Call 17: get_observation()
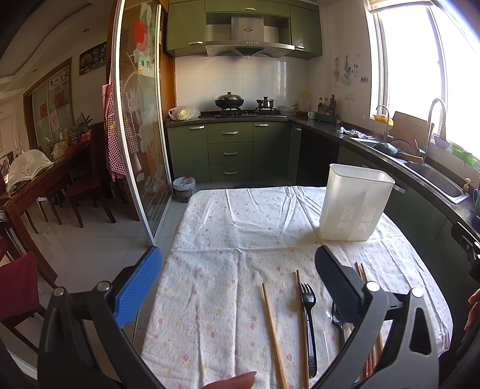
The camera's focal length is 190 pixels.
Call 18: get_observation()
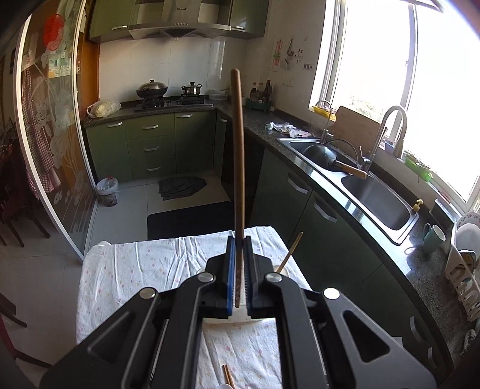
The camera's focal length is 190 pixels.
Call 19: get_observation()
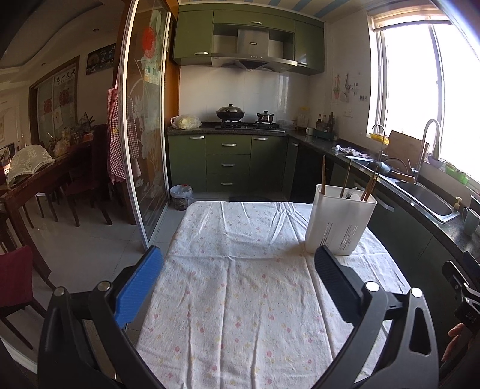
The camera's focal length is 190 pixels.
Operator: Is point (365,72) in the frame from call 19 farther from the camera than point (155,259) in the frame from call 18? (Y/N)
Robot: Y.
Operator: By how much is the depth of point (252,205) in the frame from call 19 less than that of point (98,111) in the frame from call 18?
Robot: 544mm.
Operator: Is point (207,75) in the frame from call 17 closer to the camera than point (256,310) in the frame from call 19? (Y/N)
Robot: N.
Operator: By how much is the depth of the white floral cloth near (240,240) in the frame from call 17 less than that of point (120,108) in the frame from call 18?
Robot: 1052mm.
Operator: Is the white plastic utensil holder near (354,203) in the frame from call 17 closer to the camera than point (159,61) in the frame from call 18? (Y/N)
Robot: Y.
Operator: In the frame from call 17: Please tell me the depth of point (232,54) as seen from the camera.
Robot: 1733mm.
